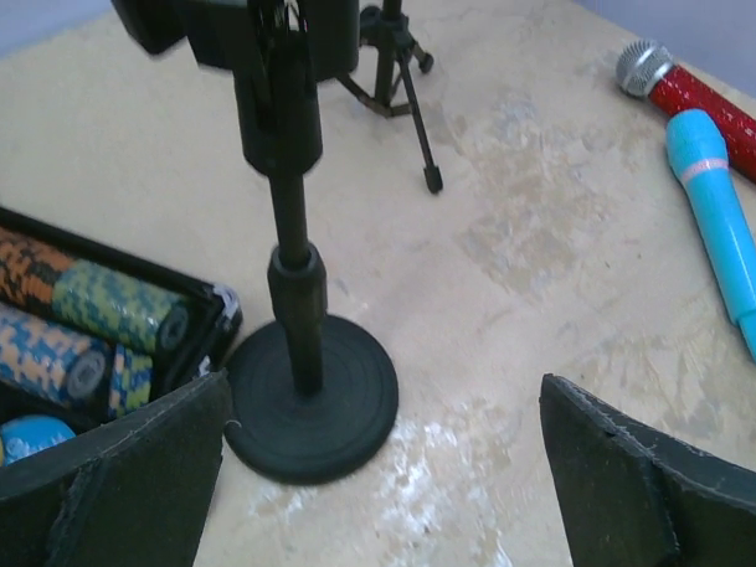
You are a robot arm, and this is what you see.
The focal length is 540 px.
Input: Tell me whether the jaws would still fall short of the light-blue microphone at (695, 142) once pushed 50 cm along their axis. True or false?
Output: False
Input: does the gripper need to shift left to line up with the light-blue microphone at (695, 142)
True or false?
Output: False
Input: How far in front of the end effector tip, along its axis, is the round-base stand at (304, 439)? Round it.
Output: Roughly 6 cm.
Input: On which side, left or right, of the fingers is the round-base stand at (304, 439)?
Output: I'd say left.
